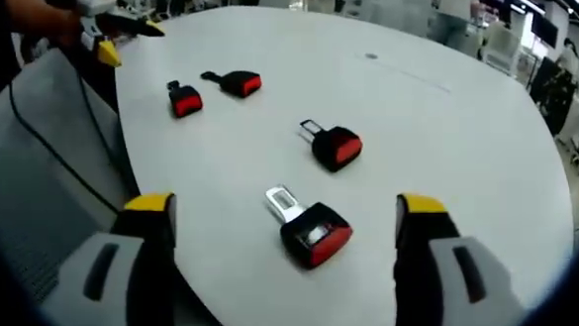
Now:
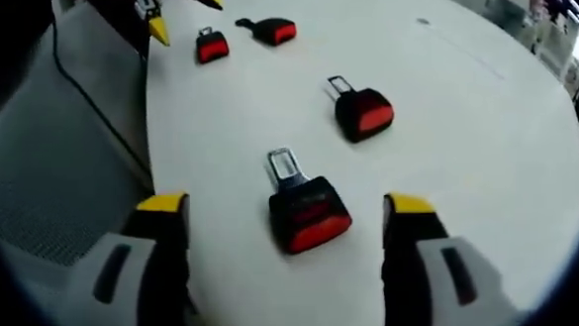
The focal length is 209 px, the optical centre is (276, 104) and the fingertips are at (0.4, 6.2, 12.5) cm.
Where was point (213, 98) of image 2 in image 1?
[198, 150]
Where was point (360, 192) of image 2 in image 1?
[351, 212]
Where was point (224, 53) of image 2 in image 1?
[198, 106]
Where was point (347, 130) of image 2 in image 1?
[326, 163]
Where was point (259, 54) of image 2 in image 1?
[230, 106]
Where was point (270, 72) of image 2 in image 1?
[244, 123]
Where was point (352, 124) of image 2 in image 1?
[330, 157]
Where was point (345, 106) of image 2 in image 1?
[320, 144]
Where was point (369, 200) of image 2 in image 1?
[359, 216]
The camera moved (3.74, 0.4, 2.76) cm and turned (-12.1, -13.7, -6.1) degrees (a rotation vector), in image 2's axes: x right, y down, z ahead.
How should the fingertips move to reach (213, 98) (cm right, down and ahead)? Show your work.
Same point in image 1: (198, 150)
Lens distortion: too large to triangulate
Depth ≈ 25.3 cm
Right of the camera ≈ -7.8 cm
Down from the camera ≈ -0.8 cm
From the fingertips = (right, down, depth) - fingertips = (-7.8, -0.8, 25.3) - (0.4, 6.2, 12.5) = (-8.2, -7.0, 12.8) cm
Between the fingers? no
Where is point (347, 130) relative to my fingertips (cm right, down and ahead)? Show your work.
Same point in image 1: (326, 163)
Lens distortion: small
With the camera's turn undone = (326, 163) rotated by (12.1, 13.7, 6.1) degrees = (375, 128)
Disparity in x = 375 - 347 = 28 px
Pixels from centre = 375 - 276 = 99 px
Depth = (focal length * move right - pixels from centre * move ahead) / disparity = (209 * 3.74 - 99 * 2.76) / 28 = (781.66 - 273.24) / 28 = 508.42 / 28 = 18.2 cm
Right of the camera ≈ 6.5 cm
Down from the camera ≈ 2.3 cm
From the fingertips = (right, down, depth) - fingertips = (6.5, 2.3, 18.2) - (0.4, 6.2, 12.5) = (6.1, -3.9, 5.7) cm
Between the fingers? no
